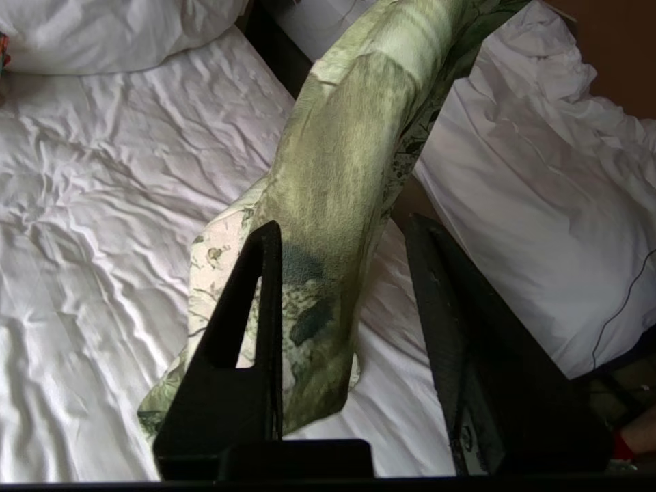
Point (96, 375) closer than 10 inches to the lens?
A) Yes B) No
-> B)
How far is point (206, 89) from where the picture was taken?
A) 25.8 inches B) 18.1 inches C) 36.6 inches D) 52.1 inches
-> C)
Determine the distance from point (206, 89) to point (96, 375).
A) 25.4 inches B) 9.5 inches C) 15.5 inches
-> A)
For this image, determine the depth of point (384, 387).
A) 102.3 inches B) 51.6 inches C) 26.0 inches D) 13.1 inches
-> C)
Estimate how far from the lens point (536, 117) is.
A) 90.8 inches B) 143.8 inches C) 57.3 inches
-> C)
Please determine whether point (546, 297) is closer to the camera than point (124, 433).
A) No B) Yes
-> A)
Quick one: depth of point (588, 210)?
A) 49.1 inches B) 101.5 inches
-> A)
